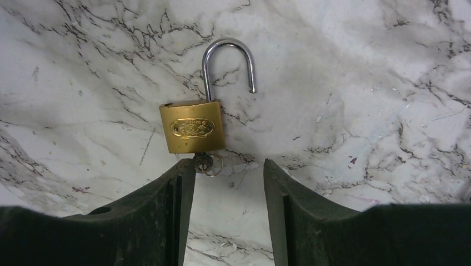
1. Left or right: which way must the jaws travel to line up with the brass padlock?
left
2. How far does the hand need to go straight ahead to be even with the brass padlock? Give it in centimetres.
approximately 1.9 centimetres
